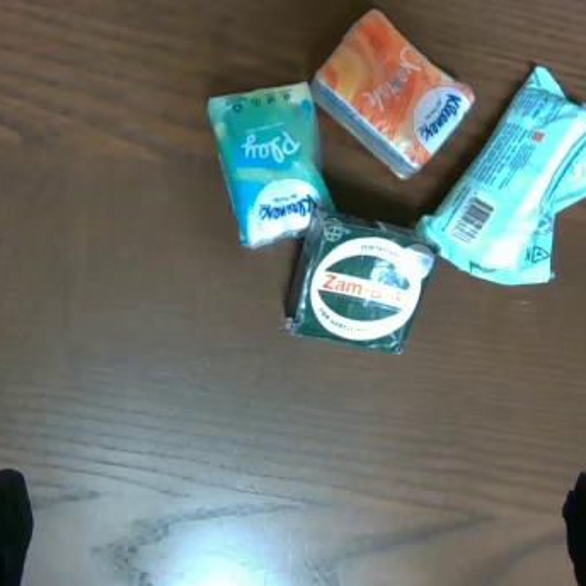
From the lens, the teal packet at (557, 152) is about 11 inches away.
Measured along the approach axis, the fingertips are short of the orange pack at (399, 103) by 9 inches.
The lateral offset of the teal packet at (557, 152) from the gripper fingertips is 5 inches right.
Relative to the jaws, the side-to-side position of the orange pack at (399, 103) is 2 inches right.
